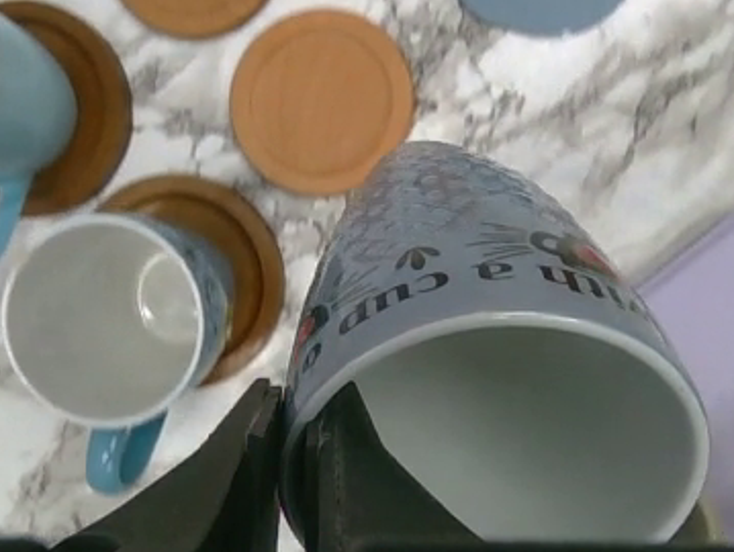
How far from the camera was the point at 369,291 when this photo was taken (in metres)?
0.13

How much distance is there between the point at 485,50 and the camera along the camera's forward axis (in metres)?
0.39

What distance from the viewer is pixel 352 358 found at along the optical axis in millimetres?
117

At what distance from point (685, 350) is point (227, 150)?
245 millimetres

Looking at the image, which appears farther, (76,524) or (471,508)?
(76,524)

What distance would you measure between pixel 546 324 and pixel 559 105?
0.29 m

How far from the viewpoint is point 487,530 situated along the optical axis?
16.0 cm

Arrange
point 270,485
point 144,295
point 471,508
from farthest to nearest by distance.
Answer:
point 144,295 → point 471,508 → point 270,485

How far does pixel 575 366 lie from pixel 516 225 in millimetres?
39

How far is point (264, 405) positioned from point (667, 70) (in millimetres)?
322

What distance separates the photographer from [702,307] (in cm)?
38.6

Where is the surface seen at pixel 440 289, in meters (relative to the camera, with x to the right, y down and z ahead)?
(0.011, 0.002, 0.122)

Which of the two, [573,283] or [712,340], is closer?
[573,283]

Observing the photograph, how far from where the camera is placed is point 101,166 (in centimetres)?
40.0

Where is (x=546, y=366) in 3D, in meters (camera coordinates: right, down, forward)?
(0.038, 0.019, 0.172)

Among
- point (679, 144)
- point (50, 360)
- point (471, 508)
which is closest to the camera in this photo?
point (471, 508)

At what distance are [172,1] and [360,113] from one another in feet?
0.36

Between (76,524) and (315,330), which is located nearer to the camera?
(315,330)

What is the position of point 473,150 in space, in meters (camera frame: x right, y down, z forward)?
(0.051, -0.061, 0.392)

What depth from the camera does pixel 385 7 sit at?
15.36 inches

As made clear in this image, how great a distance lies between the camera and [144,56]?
403mm

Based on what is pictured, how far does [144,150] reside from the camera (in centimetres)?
40.7

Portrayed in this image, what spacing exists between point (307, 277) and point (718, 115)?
0.689 ft
